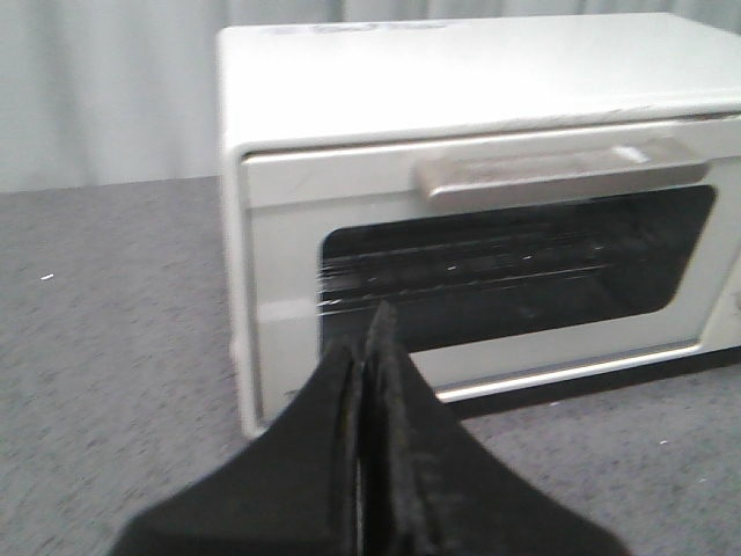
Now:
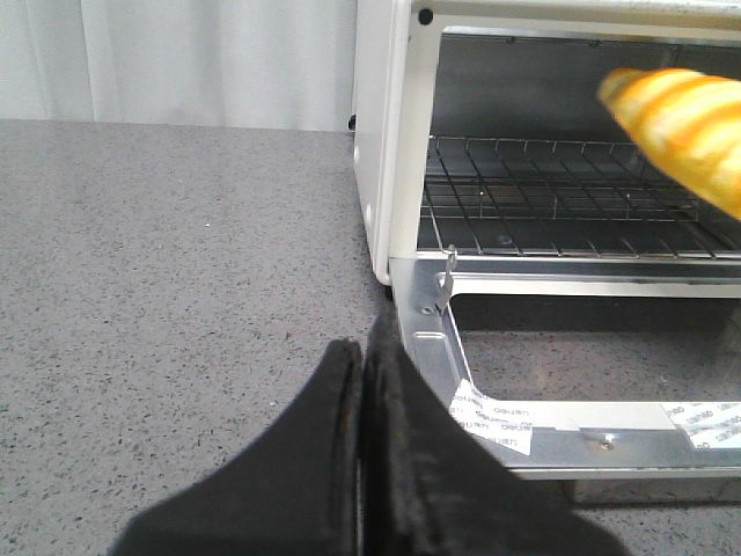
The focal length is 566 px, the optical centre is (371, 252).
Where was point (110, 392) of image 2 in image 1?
out of view
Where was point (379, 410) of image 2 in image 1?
on the gripper
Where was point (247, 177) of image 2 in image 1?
[113, 261]
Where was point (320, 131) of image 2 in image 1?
[204, 177]
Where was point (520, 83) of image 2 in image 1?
hidden
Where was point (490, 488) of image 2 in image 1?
on the gripper
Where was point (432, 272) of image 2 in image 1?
hidden
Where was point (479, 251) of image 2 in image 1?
hidden
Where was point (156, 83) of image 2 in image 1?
[1, 147]
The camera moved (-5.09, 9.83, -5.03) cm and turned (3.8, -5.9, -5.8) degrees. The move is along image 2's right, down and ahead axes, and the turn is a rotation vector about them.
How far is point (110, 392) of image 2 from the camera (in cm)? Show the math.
In image 1: out of view, so can't triangulate
Depth: about 30.9 cm
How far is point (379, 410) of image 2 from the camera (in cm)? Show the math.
In image 1: it moves with the camera, so can't triangulate
Depth: about 9.7 cm
